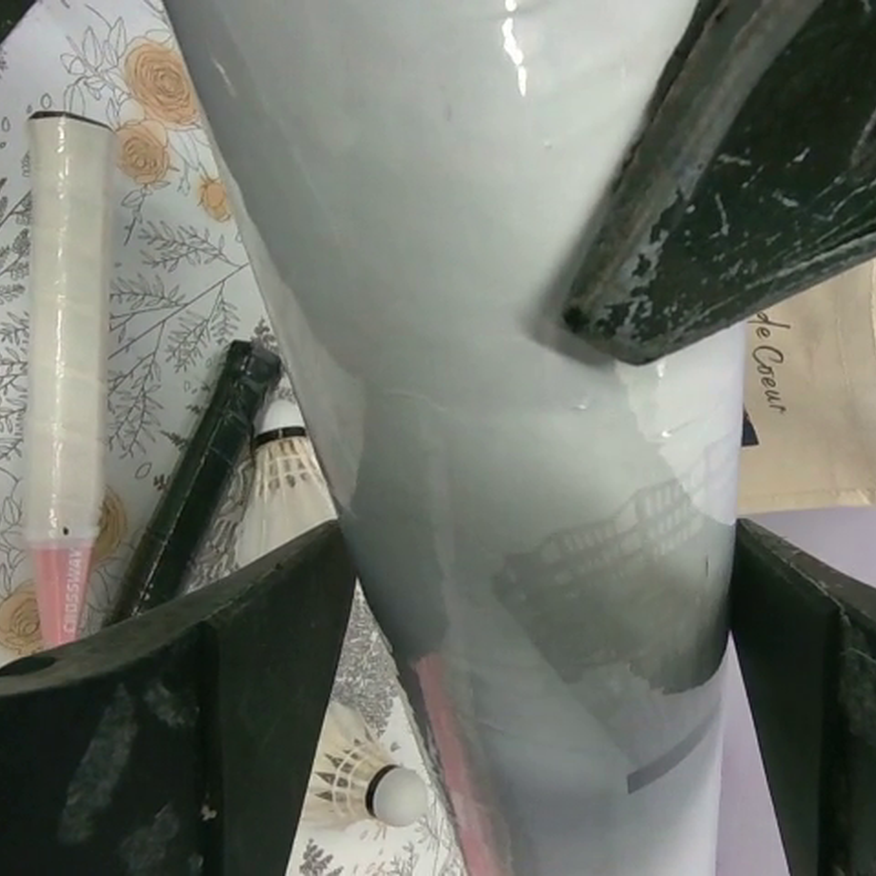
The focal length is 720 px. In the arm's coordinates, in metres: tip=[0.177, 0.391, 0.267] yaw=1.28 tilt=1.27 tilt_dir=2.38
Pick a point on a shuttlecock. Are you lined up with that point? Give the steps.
Shuttlecock: pixel (356, 780)
Spot straight below the gripper: (82, 548)
Error right in the image ≈ 0.134 m
Error up in the image ≈ -0.116 m
Image right, in the arm's axes = (cos(yaw), sin(yaw)) = (cos(1.28), sin(1.28)) = (0.287, 0.958)
Image up, in the arm's axes = (-sin(yaw), cos(yaw)) = (-0.958, 0.287)
Move = error right × image right + error up × image up = 0.134 × (0.287, 0.958) + (-0.116) × (-0.958, 0.287) = (0.150, 0.095) m
Goal = tip + move = (0.177, 0.391) + (0.150, 0.095) = (0.327, 0.486) m
Distance to move = √(0.150² + 0.095²) = 0.178 m
Lined up (within 0.02 m)? 0.178 ≥ 0.02, so no
